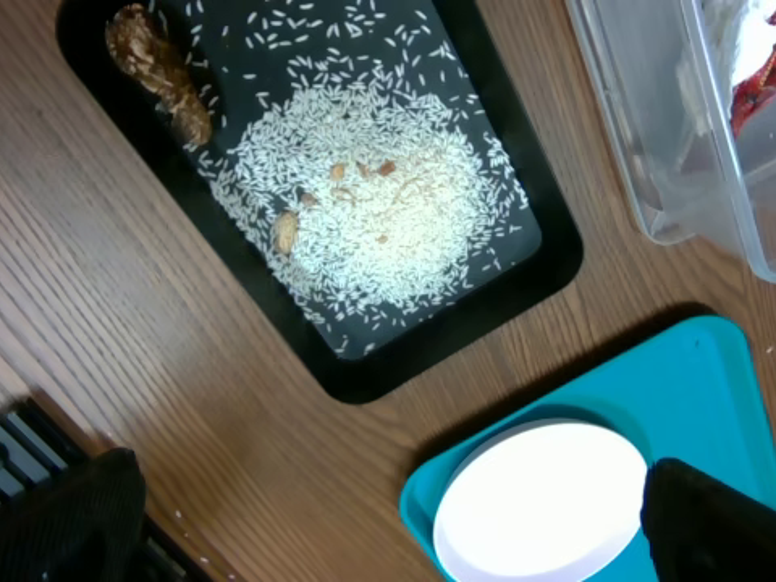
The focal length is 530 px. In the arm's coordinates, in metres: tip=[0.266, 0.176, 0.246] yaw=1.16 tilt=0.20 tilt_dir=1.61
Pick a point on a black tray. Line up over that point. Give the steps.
Black tray: pixel (356, 380)
Where the gripper would land: (325, 203)
Offset right in the picture ≈ 0.017 m
Offset up in the picture ≈ -0.122 m
Picture right, in the arm's axes = (cos(yaw), sin(yaw)) = (cos(1.16), sin(1.16)) = (0.399, 0.917)
Picture up, in the arm's axes = (-sin(yaw), cos(yaw)) = (-0.917, 0.399)
Move = offset right * picture right + offset up * picture up = 0.017 * (0.399, 0.917) + (-0.122) * (-0.917, 0.399) = (0.119, -0.033) m
New position = tip + move = (0.266, 0.176) + (0.119, -0.033) = (0.385, 0.143) m
Distance to move = sqrt(0.119^2 + (-0.033)^2) = 0.123 m
Lined up before moving (within 0.02 m)? 0.123 >= 0.02, so no
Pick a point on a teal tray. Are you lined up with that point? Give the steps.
Teal tray: pixel (673, 393)
Where the gripper would land: (325, 203)
Offset right in the picture ≈ 0.279 m
Offset up in the picture ≈ -0.165 m
Picture right, in the arm's axes = (cos(yaw), sin(yaw)) = (cos(1.16), sin(1.16)) = (0.399, 0.917)
Picture up, in the arm's axes = (-sin(yaw), cos(yaw)) = (-0.917, 0.399)
Move = offset right * picture right + offset up * picture up = 0.279 * (0.399, 0.917) + (-0.165) * (-0.917, 0.399) = (0.263, 0.190) m
New position = tip + move = (0.266, 0.176) + (0.263, 0.190) = (0.529, 0.366) m
Distance to move = sqrt(0.263^2 + 0.190^2) = 0.324 m
Lined up (within 0.02 m)? 0.324 >= 0.02, so no
